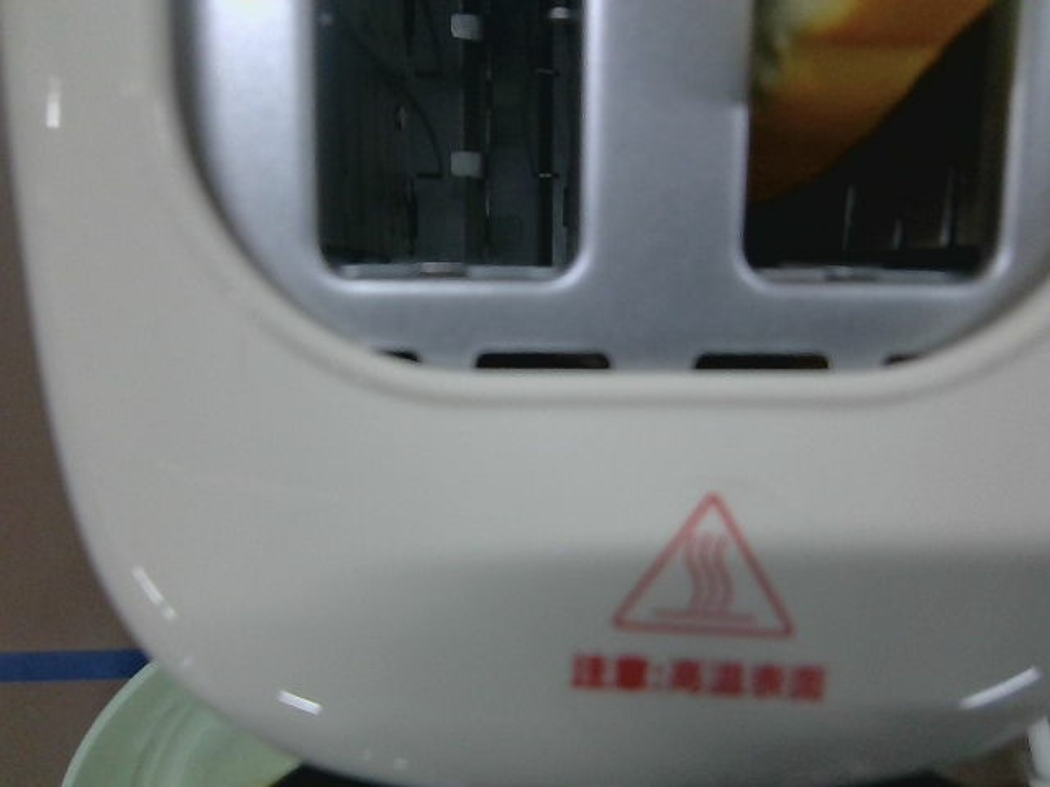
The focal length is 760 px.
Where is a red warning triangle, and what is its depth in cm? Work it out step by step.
Position in the image: (706, 586)
Endpoints: (702, 632), (709, 495)
Apparent size = sqrt((709 - 702)**2 + (632 - 495)**2) = 137 px
True size ~ 1.4 cm
Distance = focal length * true size / apparent size = 760 * 1.4 / 137 = 7.8 cm
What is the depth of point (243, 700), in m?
0.079
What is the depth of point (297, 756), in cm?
8.2
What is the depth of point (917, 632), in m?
0.077
